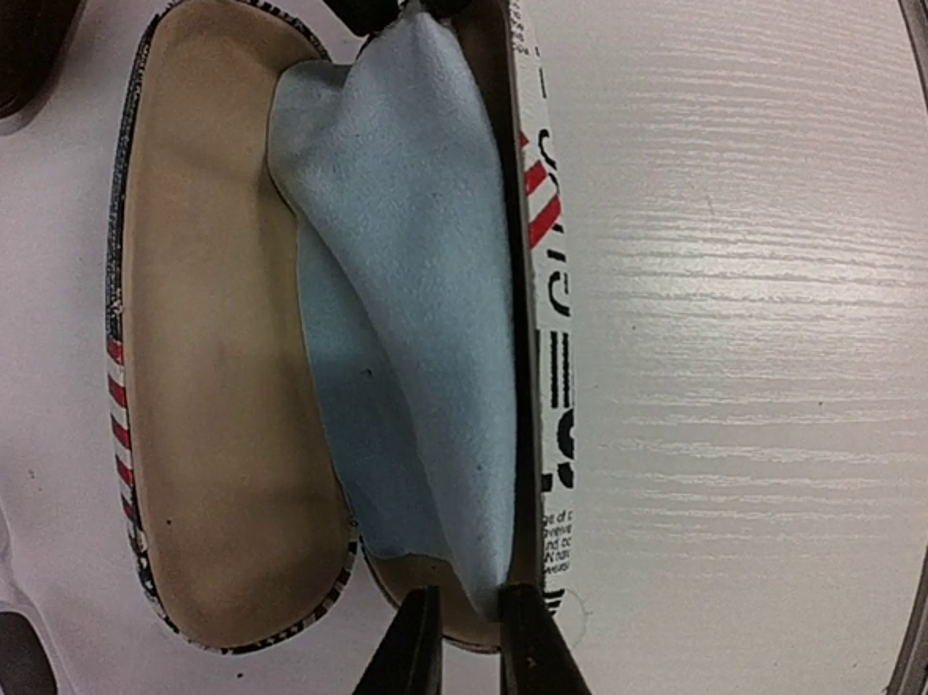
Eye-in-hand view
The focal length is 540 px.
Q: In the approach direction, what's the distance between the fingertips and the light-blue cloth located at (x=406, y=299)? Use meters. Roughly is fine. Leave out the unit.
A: 0.04
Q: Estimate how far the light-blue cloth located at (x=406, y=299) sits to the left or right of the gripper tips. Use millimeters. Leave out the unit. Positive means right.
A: -12
